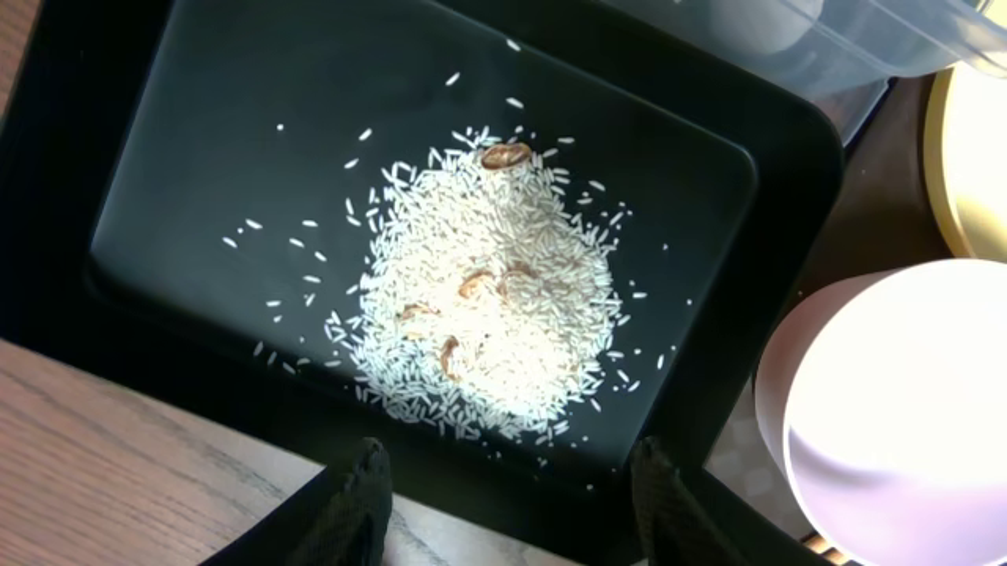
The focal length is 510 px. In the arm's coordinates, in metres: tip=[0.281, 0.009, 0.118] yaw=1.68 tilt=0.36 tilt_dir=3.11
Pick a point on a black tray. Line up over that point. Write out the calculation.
Black tray: at (708, 148)
Spot straight below the gripper: (489, 335)
Error right in the picture ≈ 0.091 m
Error up in the picture ≈ 0.080 m
Picture right, in the arm's axes = (cos(yaw), sin(yaw)) = (cos(1.68), sin(1.68)) = (-0.109, 0.994)
Picture up, in the arm's axes = (-sin(yaw), cos(yaw)) = (-0.994, -0.109)
Move = error right × picture right + error up × picture up = 0.091 × (-0.109, 0.994) + 0.080 × (-0.994, -0.109) = (-0.089, 0.082) m
Target = tip + move = (0.281, 0.009) + (-0.089, 0.082) = (0.192, 0.091) m
Distance to move = √((-0.089)² + 0.082²) = 0.121 m
Lined up before moving (within 0.02 m)? 0.121 ≥ 0.02, so no
